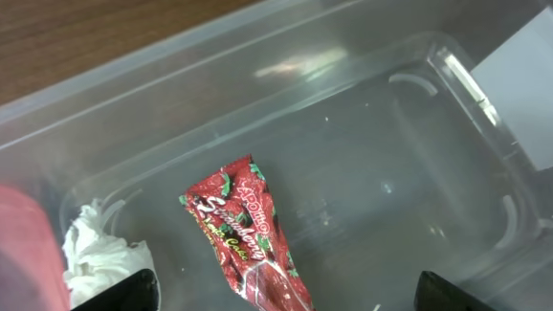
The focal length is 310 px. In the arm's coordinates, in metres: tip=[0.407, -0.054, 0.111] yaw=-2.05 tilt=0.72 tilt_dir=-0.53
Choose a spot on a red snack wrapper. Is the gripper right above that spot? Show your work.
Red snack wrapper: at (255, 254)
Where the gripper would land: (278, 274)
Offset right in the picture ≈ -0.014 m
Offset up in the picture ≈ 0.012 m
Picture right, in the arm's axes = (cos(yaw), sin(yaw)) = (cos(-2.05), sin(-2.05)) = (-0.461, -0.887)
Picture up, in the arm's axes = (-sin(yaw), cos(yaw)) = (0.887, -0.461)
Move = offset right * picture right + offset up * picture up = -0.014 * (-0.461, -0.887) + 0.012 * (0.887, -0.461) = (0.017, 0.007) m
Target = tip + move = (0.407, -0.054) + (0.017, 0.007) = (0.424, -0.047) m
Length of the move = sqrt(0.017^2 + 0.007^2) = 0.018 m
Lined up (within 0.02 m)? 0.018 < 0.02, so yes
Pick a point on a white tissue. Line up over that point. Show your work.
White tissue: at (98, 258)
Where the gripper would land: (278, 274)
Offset right in the picture ≈ -0.105 m
Offset up in the picture ≈ 0.006 m
Picture right, in the arm's axes = (cos(yaw), sin(yaw)) = (cos(-2.05), sin(-2.05)) = (-0.461, -0.887)
Picture up, in the arm's axes = (-sin(yaw), cos(yaw)) = (0.887, -0.461)
Move = offset right * picture right + offset up * picture up = -0.105 * (-0.461, -0.887) + 0.006 * (0.887, -0.461) = (0.054, 0.090) m
Target = tip + move = (0.407, -0.054) + (0.054, 0.090) = (0.461, 0.036) m
Length of the move = sqrt(0.054^2 + 0.090^2) = 0.105 m
Lined up before moving (within 0.02 m)? 0.105 >= 0.02, so no
